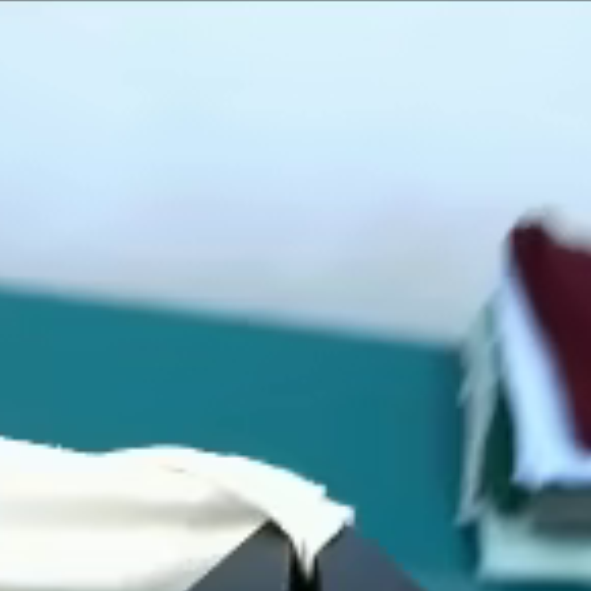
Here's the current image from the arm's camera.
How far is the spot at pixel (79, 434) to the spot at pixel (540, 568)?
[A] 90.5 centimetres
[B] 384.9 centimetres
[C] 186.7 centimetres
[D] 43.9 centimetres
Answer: D
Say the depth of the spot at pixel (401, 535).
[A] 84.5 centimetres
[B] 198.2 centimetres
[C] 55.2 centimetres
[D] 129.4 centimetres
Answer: A
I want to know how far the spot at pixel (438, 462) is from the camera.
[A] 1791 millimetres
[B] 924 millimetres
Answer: B
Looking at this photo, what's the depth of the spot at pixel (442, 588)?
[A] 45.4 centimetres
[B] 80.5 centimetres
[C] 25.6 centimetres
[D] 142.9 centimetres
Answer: B
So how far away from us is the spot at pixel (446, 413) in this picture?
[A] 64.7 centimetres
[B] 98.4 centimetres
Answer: B
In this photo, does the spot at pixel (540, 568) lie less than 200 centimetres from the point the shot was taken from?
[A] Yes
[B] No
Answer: A
